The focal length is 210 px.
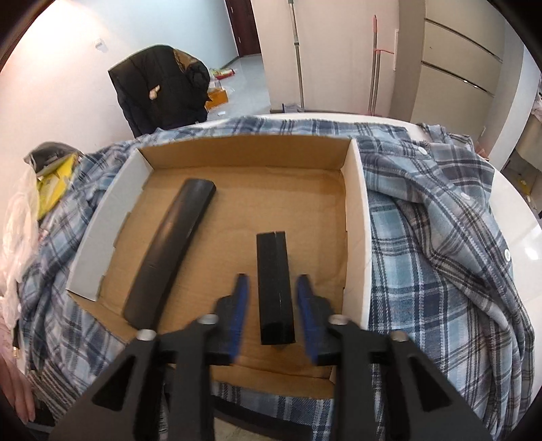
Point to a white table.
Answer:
(522, 231)

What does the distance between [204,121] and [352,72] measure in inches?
43.98

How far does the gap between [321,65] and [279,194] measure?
142.1 cm

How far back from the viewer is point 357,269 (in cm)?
11.4

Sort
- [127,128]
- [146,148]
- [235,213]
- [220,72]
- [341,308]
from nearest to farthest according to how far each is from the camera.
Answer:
[341,308], [235,213], [146,148], [127,128], [220,72]

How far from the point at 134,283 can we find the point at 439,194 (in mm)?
282

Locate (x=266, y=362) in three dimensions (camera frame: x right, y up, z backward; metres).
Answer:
(-0.003, -0.090, -0.117)

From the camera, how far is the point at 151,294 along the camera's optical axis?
14.0cm

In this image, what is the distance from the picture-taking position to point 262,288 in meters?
0.111

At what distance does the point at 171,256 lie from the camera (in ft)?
0.510

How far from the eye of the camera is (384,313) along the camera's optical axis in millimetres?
119

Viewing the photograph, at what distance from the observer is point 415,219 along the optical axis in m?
0.146

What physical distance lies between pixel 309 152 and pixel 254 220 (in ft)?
0.255

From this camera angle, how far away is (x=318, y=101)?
1.326 metres

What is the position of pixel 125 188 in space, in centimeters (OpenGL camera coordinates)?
(-16.4, 4.4, -19.2)

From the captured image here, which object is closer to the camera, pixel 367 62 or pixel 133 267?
pixel 133 267

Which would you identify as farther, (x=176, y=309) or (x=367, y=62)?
(x=367, y=62)

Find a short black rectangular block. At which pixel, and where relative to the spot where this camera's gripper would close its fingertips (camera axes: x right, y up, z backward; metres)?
(274, 288), offset (0.001, 0.003, 0.019)

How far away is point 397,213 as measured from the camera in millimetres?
157
